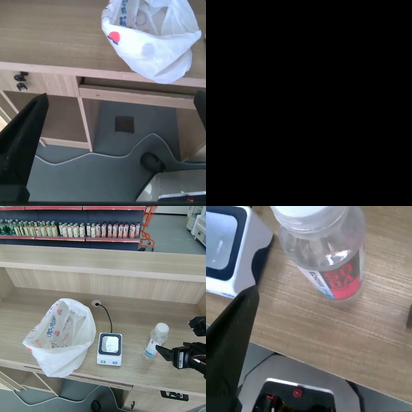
pixel column 340, row 386 / the bottle at column 319, row 244 distance: 737 mm
the bottle at column 319, row 244 depth value: 113 mm
less depth (pixel column 323, row 268 vs pixel column 382, row 353): pixel column 323, row 268
camera depth of pixel column 405, row 363: 254 mm
distance from camera to pixel column 281, row 284: 305 mm
pixel column 340, row 386 z distance from camera: 772 mm
farther from lens, pixel column 401, row 396 or pixel column 219, row 383: pixel column 401, row 396
